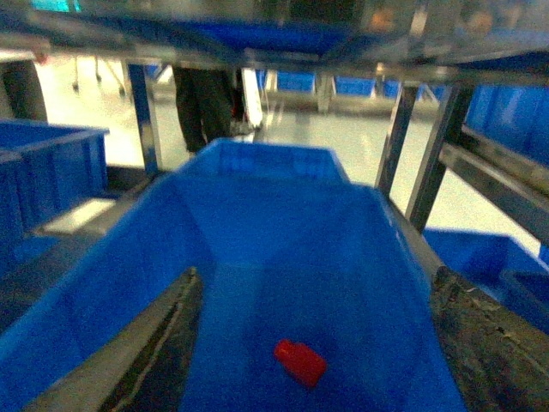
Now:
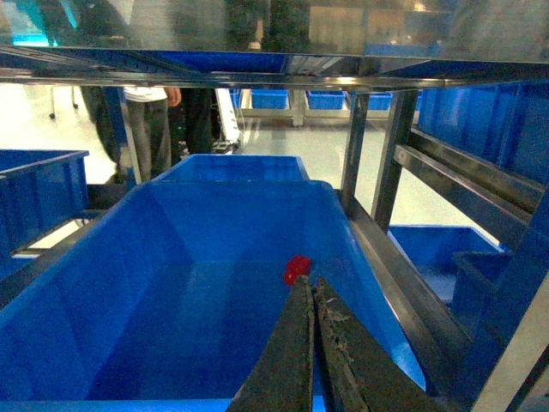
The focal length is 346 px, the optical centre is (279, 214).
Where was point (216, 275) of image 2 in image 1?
[242, 282]
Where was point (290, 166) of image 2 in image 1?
[322, 159]
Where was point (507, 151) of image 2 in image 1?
out of view
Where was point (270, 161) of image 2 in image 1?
[301, 153]
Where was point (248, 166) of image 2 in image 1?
[276, 157]
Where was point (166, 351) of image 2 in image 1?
hidden
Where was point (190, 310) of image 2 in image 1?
[213, 322]
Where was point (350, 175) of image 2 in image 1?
[385, 172]
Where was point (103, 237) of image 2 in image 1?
[122, 242]
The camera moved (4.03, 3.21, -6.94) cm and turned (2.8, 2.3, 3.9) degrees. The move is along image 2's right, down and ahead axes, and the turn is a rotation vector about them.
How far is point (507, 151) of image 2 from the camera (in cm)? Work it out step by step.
Same point in image 1: out of view, so can't triangulate
Depth by eye: about 57.5 cm
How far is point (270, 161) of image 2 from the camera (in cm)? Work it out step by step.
Same point in image 1: (301, 153)
Lens distortion: small
Without the rotation = (301, 153) rotated by (-2.8, -2.3, -3.9) degrees = (283, 169)
Disparity in x = 283 - 270 = 13 px
Pixels from centre = 283 - 279 = 4 px
Depth = (focal length * move right - pixels from centre * move ahead) / disparity = (346 * 4.03 - 4 * (-6.94)) / 13 = (1394.38 - (-27.76)) / 13 = 1422.14 / 13 = 109.4 cm
